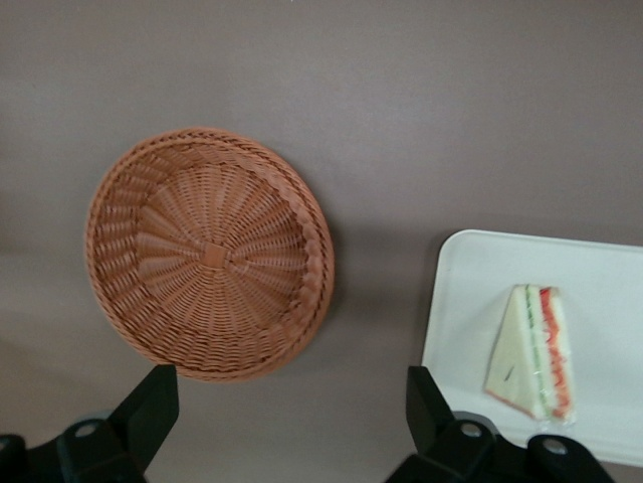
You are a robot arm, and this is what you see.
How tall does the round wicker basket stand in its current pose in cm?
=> 5.9
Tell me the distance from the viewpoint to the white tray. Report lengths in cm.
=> 44.1
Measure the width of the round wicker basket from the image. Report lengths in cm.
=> 28.7
